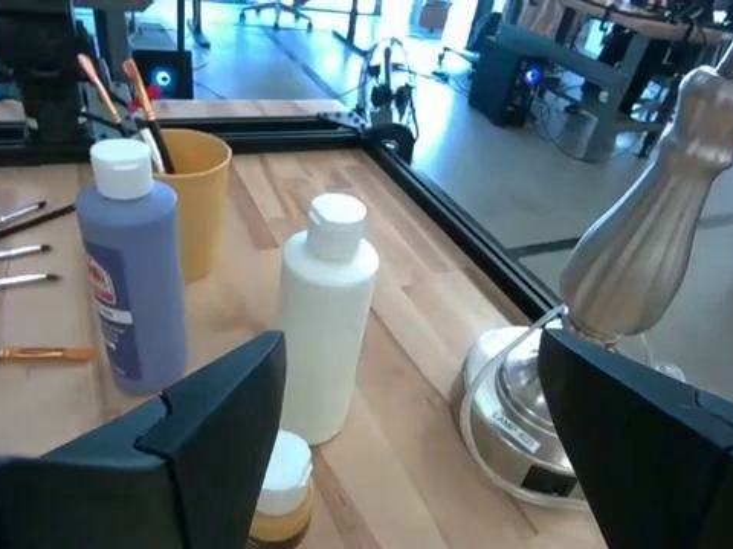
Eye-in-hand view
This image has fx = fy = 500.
<question>To make the cup as far from the camera as the purple bottle at (x=127, y=205), which way would the cup need to move, toward the camera or away from the camera?</question>
<answer>toward the camera</answer>
<question>For a time-of-flight sensor at the lens, would the cup or the white bottle at (x=330, y=261) return its echo earlier? Answer the cup or the white bottle at (x=330, y=261).</question>
<answer>the white bottle</answer>
<question>If you extend the line from the white bottle at (x=330, y=261) through the purple bottle at (x=127, y=205) beyond the purple bottle at (x=127, y=205), does it keep heading left or right horizontally?</question>
<answer>left</answer>
<question>Measuring each object's horizontal distance from the right edge of the image, which is closer, the cup or the white bottle at (x=330, y=261)?</question>
<answer>the white bottle</answer>
